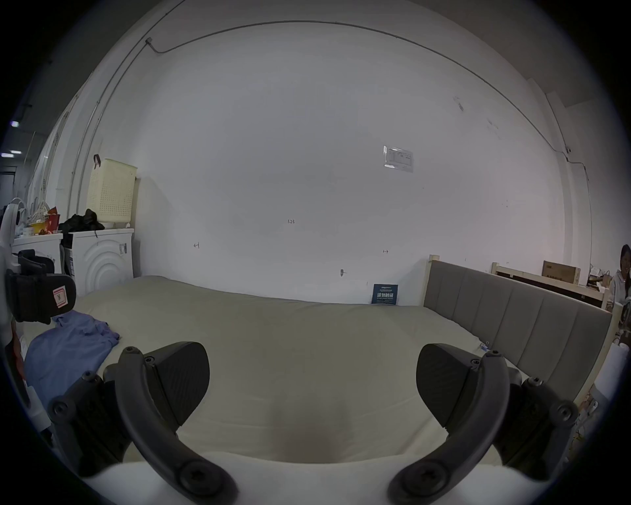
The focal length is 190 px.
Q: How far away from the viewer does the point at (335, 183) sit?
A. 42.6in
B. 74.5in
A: A. 42.6in
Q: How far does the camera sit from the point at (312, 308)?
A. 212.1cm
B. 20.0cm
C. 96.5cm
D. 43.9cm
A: C. 96.5cm
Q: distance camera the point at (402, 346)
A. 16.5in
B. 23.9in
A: B. 23.9in
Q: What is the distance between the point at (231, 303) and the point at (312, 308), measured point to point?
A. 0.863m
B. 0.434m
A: B. 0.434m
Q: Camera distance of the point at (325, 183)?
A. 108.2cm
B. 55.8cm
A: A. 108.2cm
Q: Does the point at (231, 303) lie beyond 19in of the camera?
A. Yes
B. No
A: A. Yes
